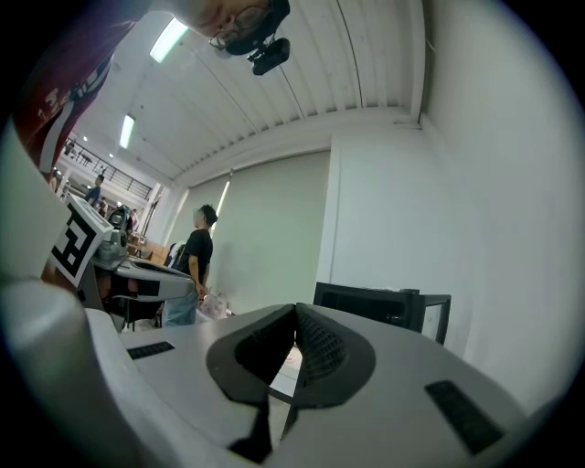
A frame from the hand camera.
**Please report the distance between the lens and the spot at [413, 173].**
0.96 metres

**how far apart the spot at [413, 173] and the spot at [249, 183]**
2.10 metres

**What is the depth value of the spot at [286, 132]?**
1.81 metres

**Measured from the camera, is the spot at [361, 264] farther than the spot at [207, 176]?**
no

